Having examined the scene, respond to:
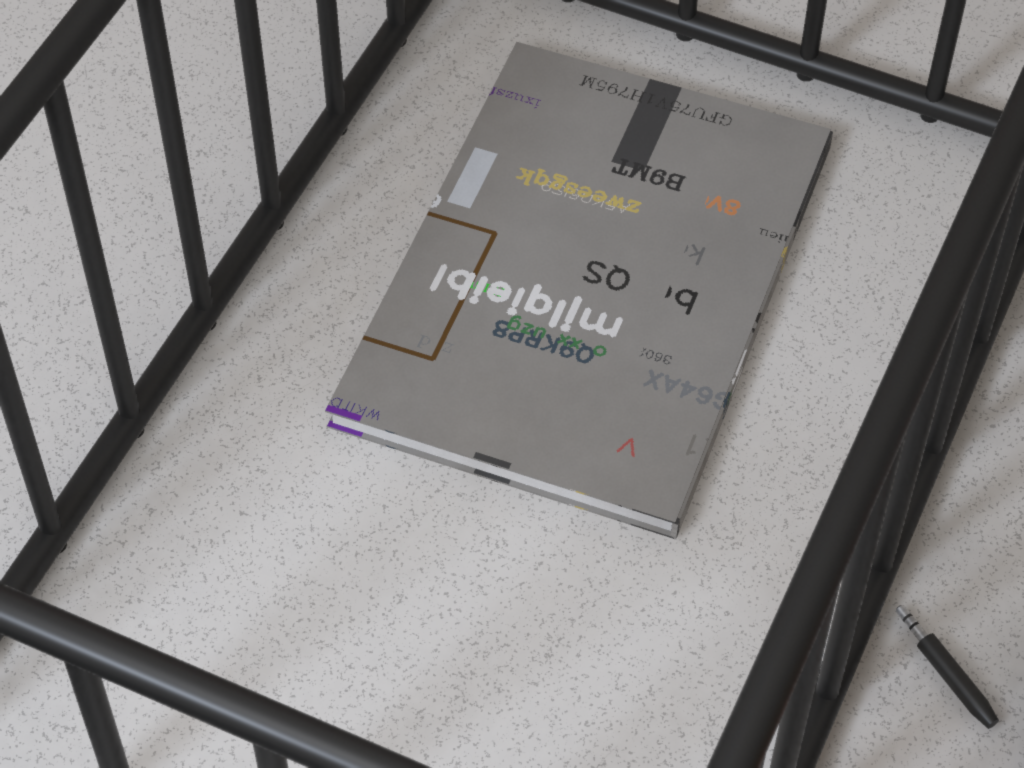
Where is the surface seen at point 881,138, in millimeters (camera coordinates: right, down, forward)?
(138, -92, 843)

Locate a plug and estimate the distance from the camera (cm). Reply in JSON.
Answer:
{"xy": [950, 671], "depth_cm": 70.6}

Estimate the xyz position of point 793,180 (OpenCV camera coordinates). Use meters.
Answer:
(0.102, -0.074, 0.817)

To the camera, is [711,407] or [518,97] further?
[518,97]

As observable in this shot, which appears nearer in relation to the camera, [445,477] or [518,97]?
[445,477]

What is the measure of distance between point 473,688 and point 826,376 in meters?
0.171

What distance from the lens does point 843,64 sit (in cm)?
84.8

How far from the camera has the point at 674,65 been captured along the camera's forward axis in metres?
0.864

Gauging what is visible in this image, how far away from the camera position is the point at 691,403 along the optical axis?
76.0 cm

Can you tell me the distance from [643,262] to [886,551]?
0.483ft

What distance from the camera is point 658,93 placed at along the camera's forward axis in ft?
2.762

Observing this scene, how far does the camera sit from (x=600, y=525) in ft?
2.442

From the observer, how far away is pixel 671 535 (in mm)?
740

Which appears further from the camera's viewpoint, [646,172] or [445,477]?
[646,172]

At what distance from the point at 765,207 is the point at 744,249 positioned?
21mm

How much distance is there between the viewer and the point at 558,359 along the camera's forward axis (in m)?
0.771

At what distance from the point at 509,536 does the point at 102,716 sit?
0.224 metres

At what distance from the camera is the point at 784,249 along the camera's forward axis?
80.0cm
